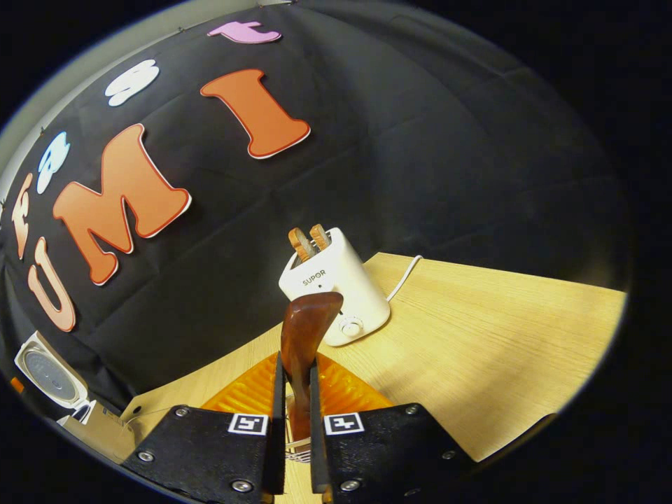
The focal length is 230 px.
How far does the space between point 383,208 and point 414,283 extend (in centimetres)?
24.9

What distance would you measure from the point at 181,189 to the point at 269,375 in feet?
1.446

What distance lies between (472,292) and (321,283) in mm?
222

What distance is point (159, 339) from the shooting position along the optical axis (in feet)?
1.286

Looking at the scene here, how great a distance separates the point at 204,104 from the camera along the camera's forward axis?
13.40 inches

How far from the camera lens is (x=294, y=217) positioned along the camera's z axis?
47.5cm

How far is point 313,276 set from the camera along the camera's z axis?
0.292 meters

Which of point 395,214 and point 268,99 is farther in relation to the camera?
point 395,214

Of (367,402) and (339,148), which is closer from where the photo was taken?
(367,402)

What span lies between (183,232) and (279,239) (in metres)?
0.209

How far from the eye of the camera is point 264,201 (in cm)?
44.2

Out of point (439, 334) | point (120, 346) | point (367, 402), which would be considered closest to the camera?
point (367, 402)

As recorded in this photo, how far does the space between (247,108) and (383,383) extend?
0.619m

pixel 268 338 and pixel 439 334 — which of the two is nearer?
pixel 439 334

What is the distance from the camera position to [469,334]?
0.225 m

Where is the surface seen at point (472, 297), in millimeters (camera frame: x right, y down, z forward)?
(199, 69, 276)

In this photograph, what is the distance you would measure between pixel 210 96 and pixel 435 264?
0.637 metres

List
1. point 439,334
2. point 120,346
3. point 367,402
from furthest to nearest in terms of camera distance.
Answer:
point 120,346 → point 439,334 → point 367,402

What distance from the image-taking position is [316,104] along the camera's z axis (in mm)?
438

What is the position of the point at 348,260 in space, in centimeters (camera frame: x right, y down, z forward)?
(1.6, 1.3, 29.8)

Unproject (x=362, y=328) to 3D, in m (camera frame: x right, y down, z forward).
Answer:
(0.041, 0.124, 0.308)

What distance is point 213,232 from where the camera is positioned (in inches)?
16.19

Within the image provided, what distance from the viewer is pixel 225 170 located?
394 millimetres
